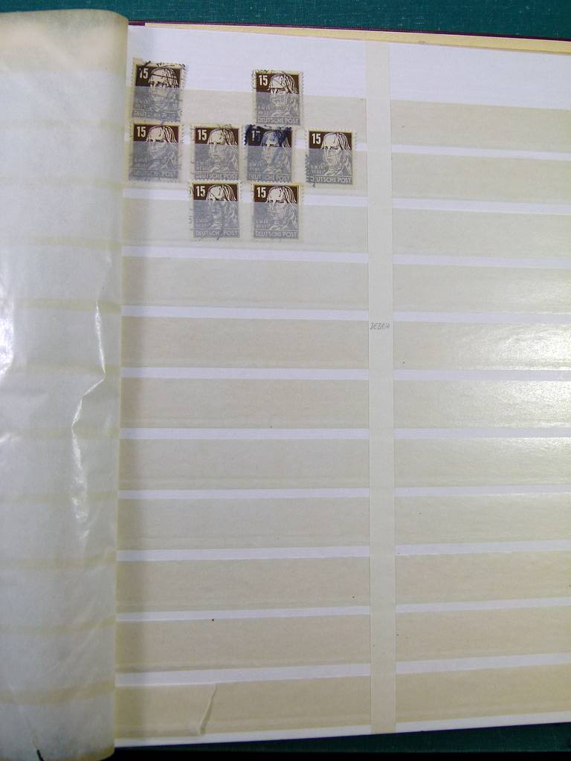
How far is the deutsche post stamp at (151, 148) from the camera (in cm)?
30.2
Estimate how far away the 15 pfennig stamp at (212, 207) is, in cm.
30.4
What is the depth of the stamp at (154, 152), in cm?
30.2
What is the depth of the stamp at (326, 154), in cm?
31.1
